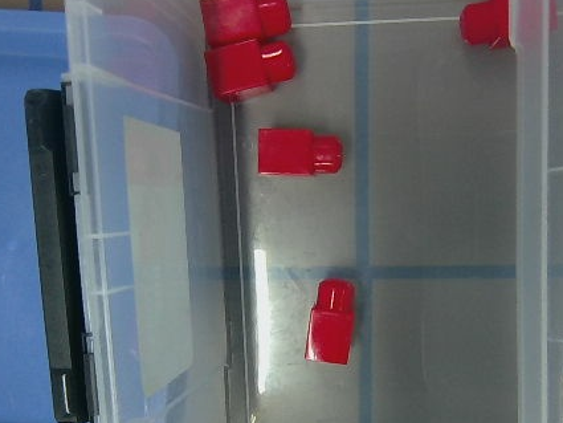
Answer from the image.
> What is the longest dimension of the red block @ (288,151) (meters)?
It's 0.056 m long.
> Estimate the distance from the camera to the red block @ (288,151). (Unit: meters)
It's about 0.412 m away.
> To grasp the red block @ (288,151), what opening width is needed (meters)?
Roughly 0.030 m.
